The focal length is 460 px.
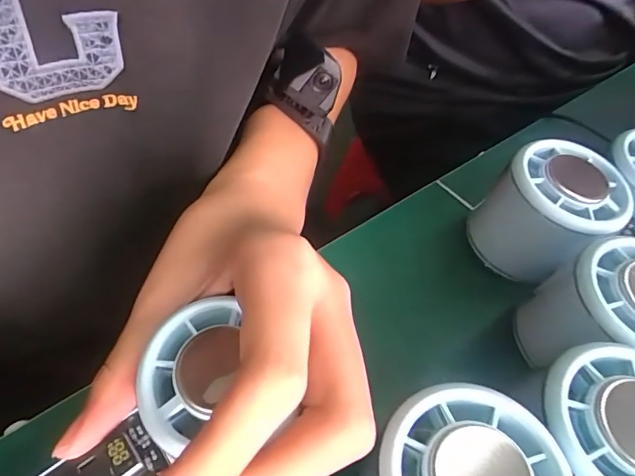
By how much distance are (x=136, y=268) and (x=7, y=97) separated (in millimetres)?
110

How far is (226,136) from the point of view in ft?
0.814

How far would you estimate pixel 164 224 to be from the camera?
0.258 m

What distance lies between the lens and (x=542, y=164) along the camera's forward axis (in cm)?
24.3

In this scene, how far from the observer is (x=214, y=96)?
0.237 m

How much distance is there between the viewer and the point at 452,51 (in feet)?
1.876

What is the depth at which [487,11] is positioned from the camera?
1.742ft

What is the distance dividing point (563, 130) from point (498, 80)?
0.182 meters

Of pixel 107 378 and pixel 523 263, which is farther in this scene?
pixel 523 263

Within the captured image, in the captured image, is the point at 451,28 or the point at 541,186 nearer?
the point at 541,186

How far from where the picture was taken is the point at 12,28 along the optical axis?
18.1cm

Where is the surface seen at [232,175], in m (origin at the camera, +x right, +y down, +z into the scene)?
(-0.044, -0.032, 0.237)

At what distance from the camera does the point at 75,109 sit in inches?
8.78

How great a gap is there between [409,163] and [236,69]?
36.9cm

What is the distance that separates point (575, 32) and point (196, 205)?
0.512 metres

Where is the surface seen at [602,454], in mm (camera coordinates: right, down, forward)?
(93, 72, 162)

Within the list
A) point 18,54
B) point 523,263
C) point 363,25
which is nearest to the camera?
point 18,54

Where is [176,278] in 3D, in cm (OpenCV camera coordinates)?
(-5.8, 1.6, 18.5)

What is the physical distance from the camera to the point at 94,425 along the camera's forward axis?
0.149m

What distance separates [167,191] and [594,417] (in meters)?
0.215

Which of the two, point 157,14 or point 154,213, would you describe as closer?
point 157,14

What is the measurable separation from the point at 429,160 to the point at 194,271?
0.409m

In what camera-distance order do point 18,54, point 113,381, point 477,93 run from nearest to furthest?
point 113,381, point 18,54, point 477,93
